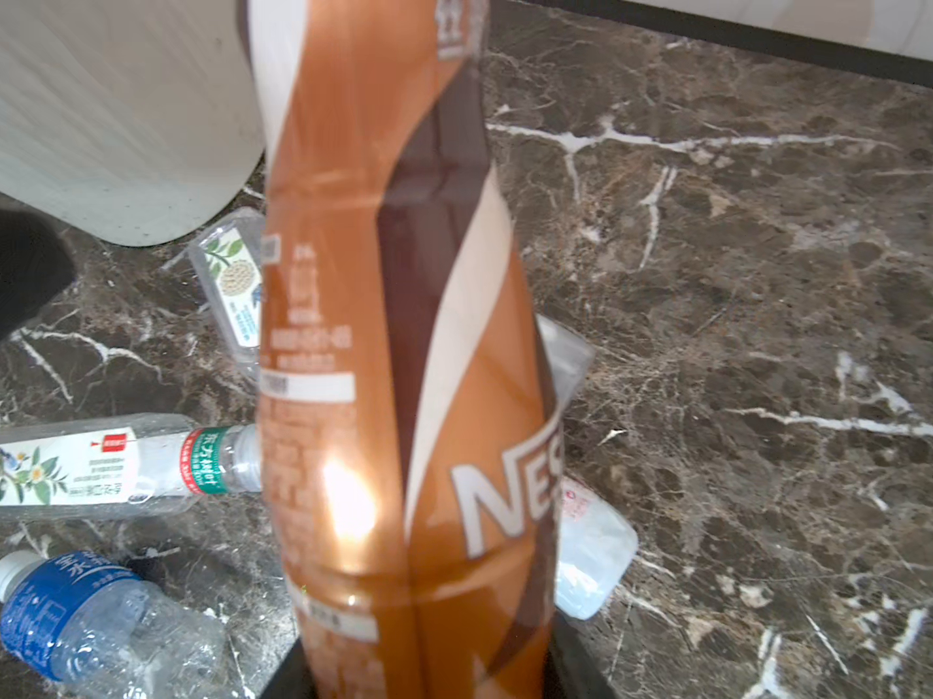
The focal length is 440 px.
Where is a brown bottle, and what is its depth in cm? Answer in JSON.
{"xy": [409, 417], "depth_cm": 5.6}
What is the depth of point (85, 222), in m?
0.33
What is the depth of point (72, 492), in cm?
27.6
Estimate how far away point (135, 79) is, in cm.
25.4
